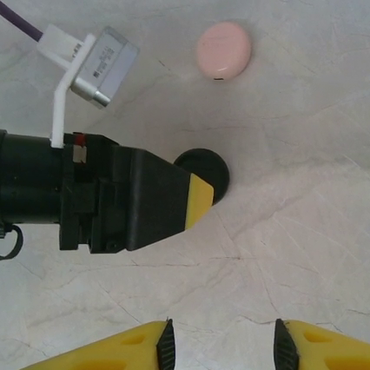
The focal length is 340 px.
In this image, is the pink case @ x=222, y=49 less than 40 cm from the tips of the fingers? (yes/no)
yes
